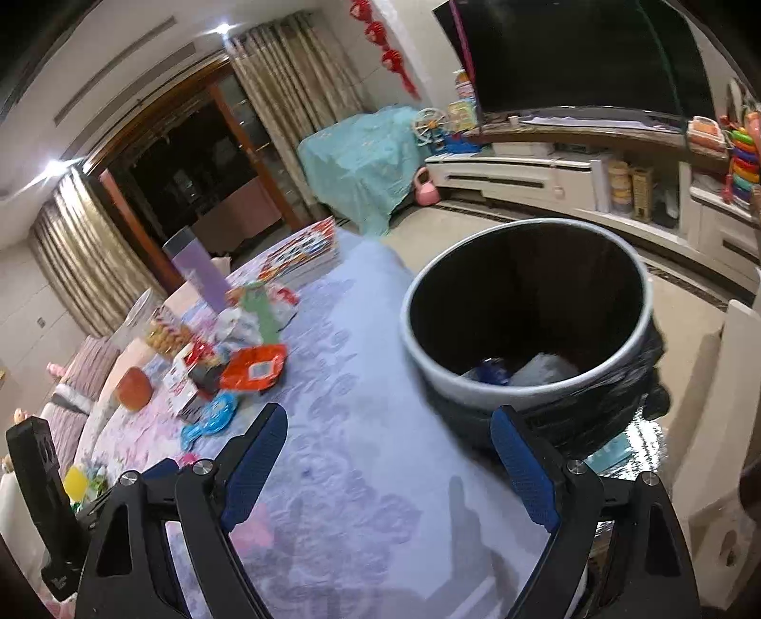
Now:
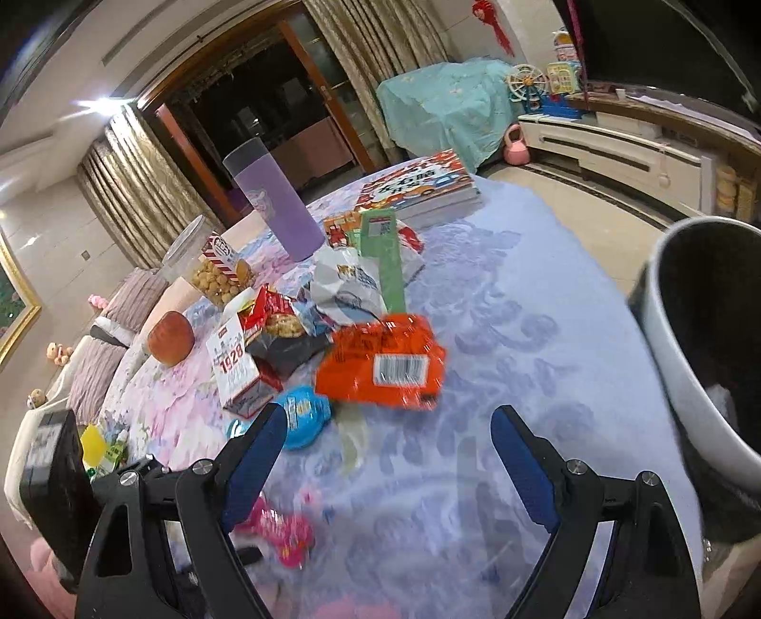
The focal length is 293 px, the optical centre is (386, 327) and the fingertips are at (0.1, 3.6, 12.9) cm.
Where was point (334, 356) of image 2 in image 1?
[228, 368]
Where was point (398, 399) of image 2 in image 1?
[259, 385]
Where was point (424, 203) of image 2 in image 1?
[301, 267]
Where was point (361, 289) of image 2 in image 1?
[244, 330]
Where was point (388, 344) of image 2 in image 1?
[257, 357]
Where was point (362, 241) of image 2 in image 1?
[245, 303]
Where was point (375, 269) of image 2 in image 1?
[255, 319]
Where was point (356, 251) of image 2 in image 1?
[241, 309]
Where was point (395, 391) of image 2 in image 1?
[257, 381]
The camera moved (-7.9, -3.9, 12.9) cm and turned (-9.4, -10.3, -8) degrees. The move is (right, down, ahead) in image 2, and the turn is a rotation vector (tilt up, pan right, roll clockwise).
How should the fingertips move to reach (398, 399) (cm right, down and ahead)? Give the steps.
In image 1: (259, 385)
Lens distortion: too large to triangulate
Estimated depth ~ 14.4 cm
Right of the camera = (x - centre x) * depth / focal length = (398 - 386) * 14.4 / 293 = 0.6 cm
Down from the camera = (y - centre y) * depth / focal length = (399 - 327) * 14.4 / 293 = 3.5 cm
From the fingertips = (right, down, depth) - fingertips = (0.6, 3.5, 14.4) - (0.1, 3.6, 12.9) = (0.5, -0.1, 1.5) cm
Would closing now pinch that exact spot? maybe
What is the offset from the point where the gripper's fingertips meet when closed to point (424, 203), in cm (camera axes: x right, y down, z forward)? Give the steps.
In image 1: (301, 267)
Lens distortion: too large to triangulate
Estimated depth ~ 30.1 cm
Right of the camera ~ 4.2 cm
Down from the camera ~ -13.6 cm
From the fingertips = (right, down, depth) - fingertips = (4.2, -13.6, 30.1) - (0.1, 3.6, 12.9) = (4.1, -17.2, 17.2) cm
Would closing now pinch that exact spot? no
